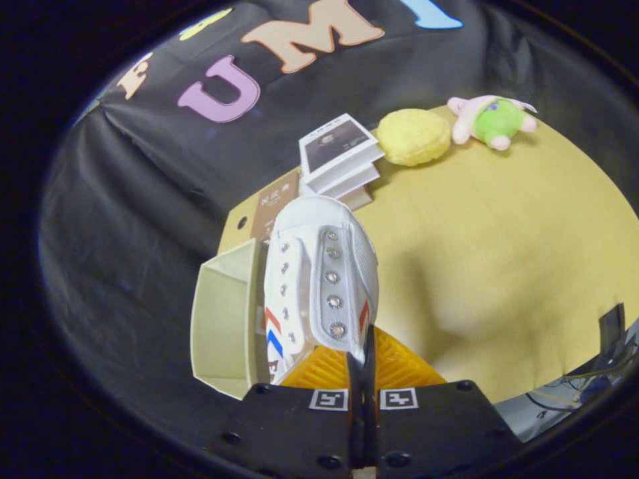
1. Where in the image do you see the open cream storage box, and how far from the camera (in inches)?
(x=225, y=319), 16.0 inches
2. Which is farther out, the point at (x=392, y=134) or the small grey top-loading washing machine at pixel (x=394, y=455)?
not visible
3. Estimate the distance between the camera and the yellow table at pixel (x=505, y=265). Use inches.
9.1 inches
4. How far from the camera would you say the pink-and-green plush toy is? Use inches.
9.8 inches
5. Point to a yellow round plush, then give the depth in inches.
(x=413, y=136), 13.8 inches
